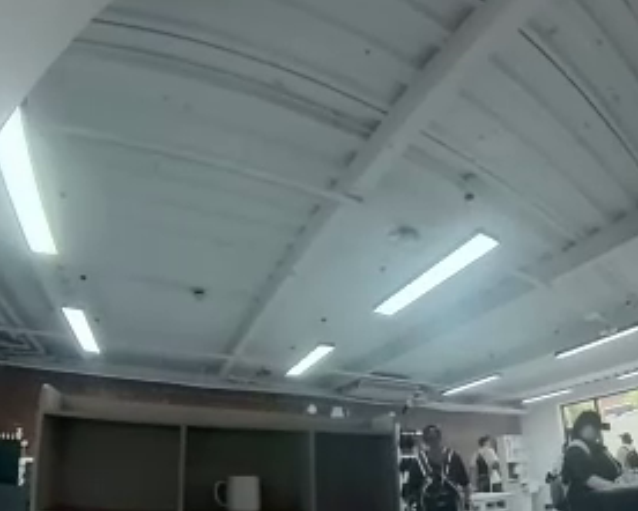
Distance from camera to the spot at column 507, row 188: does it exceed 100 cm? Yes.
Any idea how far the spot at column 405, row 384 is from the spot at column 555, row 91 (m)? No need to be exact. 3.78 m.
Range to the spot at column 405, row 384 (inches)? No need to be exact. 174 in.
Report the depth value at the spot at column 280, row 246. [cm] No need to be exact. 296 cm.
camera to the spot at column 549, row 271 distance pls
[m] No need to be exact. 2.97 m.
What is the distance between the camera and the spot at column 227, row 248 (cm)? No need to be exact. 295 cm.
